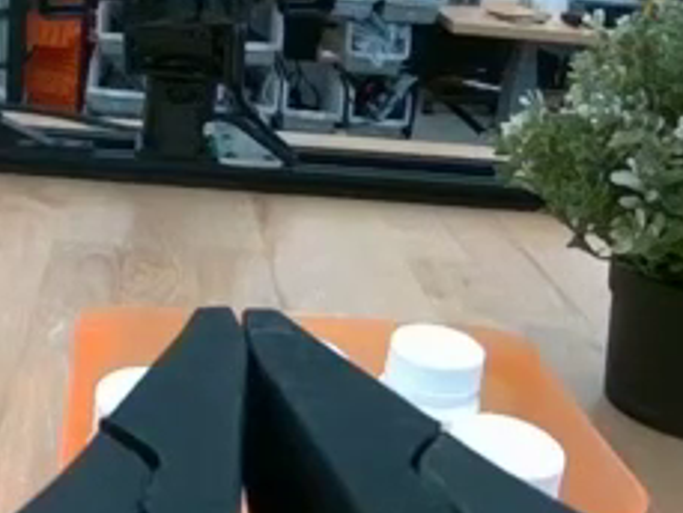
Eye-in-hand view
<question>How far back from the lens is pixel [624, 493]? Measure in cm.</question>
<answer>33.1</answer>
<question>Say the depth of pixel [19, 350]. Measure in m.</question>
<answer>0.474</answer>
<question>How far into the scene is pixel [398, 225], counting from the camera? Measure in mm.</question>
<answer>733</answer>
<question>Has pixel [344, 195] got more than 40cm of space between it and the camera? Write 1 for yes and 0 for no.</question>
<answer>1</answer>
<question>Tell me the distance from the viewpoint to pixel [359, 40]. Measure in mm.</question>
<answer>2453</answer>
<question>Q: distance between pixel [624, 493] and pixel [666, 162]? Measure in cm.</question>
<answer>15.6</answer>
